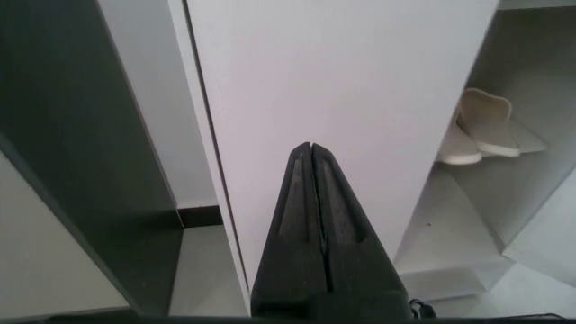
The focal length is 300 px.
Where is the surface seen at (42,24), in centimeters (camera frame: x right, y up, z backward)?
(-26.7, 15.6, -31.6)

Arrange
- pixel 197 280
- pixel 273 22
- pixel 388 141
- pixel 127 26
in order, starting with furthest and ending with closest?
pixel 197 280 > pixel 127 26 > pixel 388 141 > pixel 273 22

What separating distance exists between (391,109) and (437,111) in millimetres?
51

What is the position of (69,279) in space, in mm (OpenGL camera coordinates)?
(-311, -161, -414)

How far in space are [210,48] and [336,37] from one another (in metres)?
0.106

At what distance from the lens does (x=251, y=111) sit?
28.0cm

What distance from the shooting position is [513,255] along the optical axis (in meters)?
0.517

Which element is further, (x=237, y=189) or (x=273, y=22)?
(x=237, y=189)

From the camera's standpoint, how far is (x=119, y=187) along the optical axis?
0.456 m

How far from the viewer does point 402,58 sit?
265 millimetres

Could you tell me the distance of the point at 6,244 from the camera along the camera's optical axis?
0.354 meters

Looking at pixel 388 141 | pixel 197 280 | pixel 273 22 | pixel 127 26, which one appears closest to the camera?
pixel 273 22

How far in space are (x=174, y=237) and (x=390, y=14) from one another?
25.32 inches

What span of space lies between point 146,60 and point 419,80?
0.436m

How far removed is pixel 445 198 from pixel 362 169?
38.4 centimetres

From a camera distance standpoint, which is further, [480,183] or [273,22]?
[480,183]

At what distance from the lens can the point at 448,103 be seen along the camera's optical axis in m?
0.300

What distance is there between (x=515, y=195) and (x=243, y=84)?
50.7 cm

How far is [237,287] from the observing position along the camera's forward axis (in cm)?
64.9

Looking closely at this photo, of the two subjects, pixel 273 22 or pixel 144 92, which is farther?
pixel 144 92

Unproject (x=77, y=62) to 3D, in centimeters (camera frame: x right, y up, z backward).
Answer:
(-26.9, 13.4, -37.1)

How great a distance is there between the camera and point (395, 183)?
36.6 cm

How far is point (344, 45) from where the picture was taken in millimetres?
252
